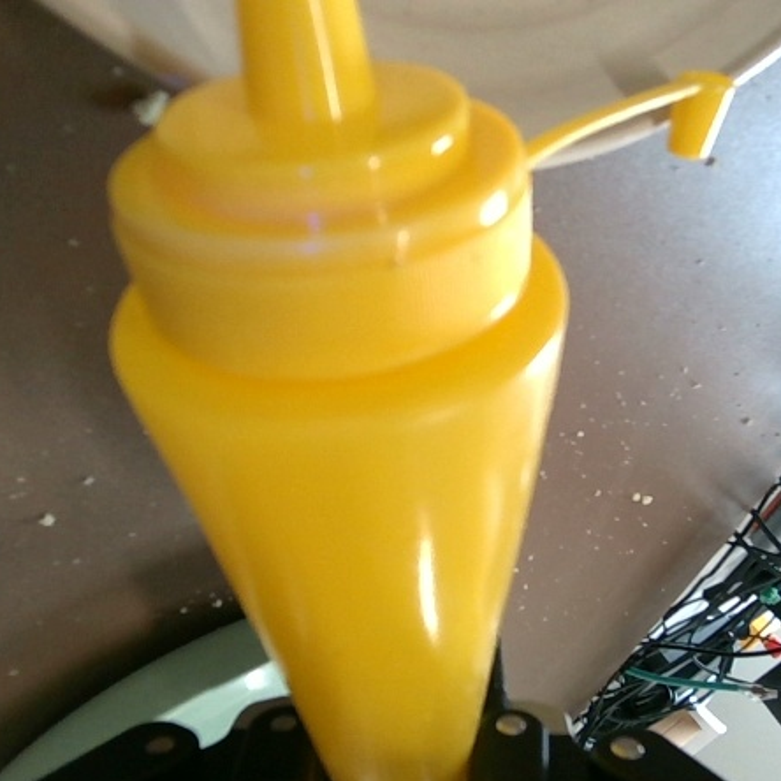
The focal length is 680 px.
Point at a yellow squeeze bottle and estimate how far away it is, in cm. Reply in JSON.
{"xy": [340, 326], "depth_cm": 5.3}
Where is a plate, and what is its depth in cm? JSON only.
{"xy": [542, 60], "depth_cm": 11.8}
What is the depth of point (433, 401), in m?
0.056
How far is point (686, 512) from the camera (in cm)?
46.7
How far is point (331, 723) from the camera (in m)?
0.092
